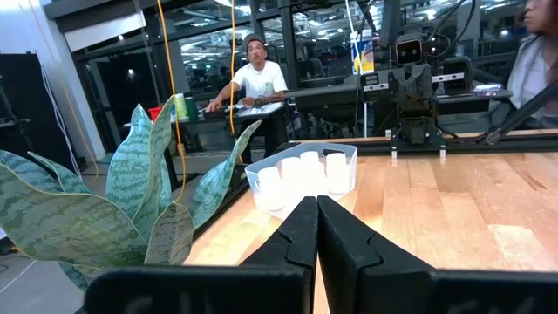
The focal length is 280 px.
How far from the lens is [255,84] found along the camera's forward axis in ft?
7.673

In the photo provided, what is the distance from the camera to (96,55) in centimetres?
384.8

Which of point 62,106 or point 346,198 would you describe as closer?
point 346,198

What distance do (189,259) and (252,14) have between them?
3163 millimetres

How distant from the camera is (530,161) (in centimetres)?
55.0

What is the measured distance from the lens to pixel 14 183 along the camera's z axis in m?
0.128

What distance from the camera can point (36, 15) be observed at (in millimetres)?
3458

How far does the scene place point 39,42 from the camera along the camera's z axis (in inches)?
140.04

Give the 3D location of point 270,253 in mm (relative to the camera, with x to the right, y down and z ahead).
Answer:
(-2, 21, 62)

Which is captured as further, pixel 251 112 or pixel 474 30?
pixel 474 30

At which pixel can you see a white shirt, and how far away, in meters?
[260,79], 2.321 meters

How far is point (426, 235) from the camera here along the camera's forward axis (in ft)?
1.276

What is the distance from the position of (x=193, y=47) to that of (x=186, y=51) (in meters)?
0.116

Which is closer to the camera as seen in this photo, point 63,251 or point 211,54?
point 63,251

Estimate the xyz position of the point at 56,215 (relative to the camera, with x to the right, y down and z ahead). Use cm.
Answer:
(-11.5, 2.9, 14.2)

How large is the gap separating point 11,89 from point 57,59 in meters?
0.812

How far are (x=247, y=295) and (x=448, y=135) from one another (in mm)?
799

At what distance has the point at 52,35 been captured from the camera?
365.7cm
